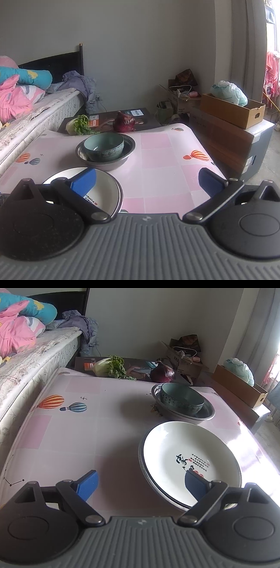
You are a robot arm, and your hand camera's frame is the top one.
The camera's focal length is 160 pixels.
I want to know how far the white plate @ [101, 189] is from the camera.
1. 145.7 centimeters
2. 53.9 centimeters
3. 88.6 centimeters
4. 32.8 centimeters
4
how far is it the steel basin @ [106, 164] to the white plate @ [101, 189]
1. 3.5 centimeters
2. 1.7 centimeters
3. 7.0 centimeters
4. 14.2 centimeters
3
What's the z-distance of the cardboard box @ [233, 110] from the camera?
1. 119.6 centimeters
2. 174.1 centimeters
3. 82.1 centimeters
3
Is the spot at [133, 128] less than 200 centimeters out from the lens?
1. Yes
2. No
1
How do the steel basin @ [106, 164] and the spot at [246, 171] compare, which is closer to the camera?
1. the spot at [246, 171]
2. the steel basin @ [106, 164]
2
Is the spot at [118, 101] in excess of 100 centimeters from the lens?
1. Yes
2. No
1
